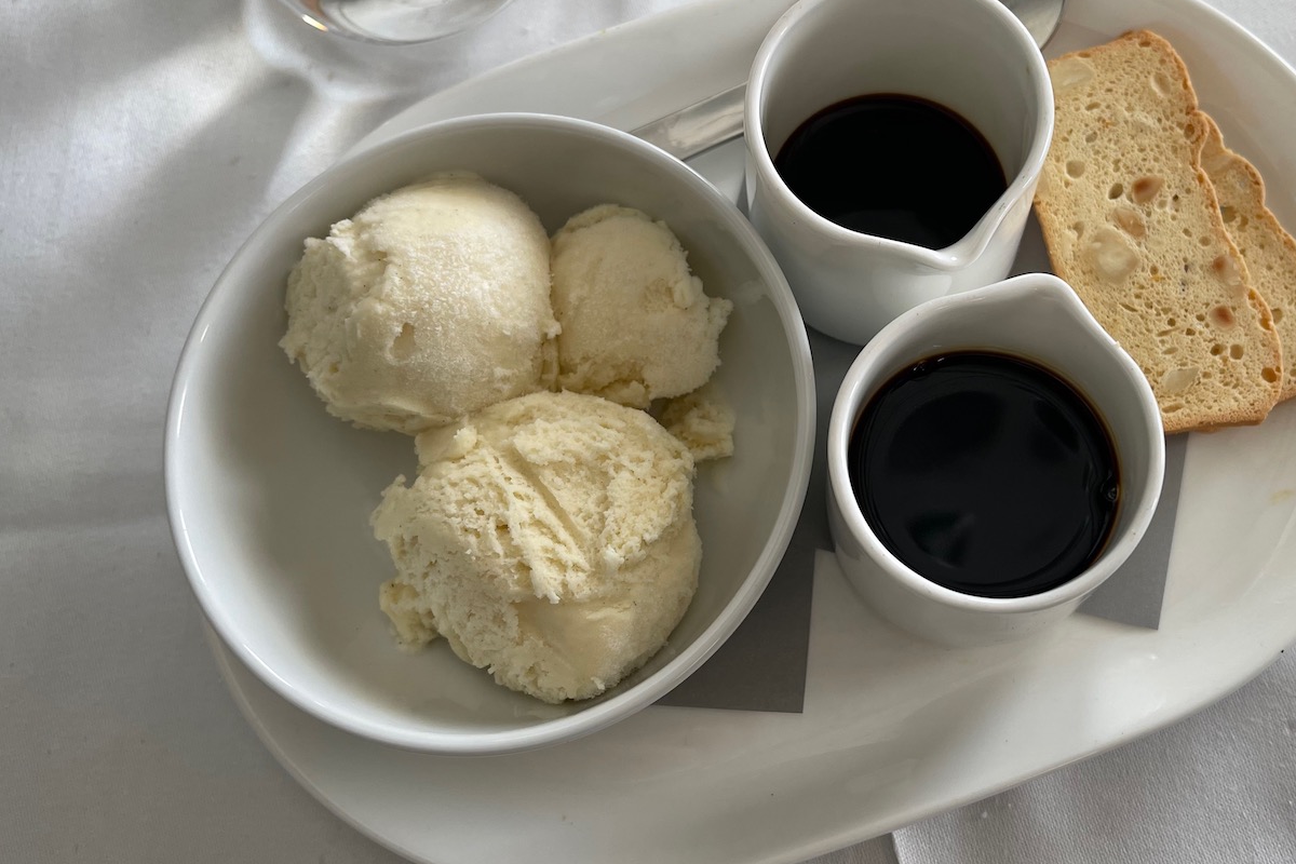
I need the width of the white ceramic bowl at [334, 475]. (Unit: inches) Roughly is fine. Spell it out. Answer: Five inches.
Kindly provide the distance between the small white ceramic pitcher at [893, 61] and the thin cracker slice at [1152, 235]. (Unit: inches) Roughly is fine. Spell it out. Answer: Three inches.
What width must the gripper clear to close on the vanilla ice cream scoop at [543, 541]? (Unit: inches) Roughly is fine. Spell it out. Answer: Two inches.
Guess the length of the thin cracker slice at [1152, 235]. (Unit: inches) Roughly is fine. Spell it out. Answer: Three inches.
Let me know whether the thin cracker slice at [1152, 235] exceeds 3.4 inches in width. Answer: No.
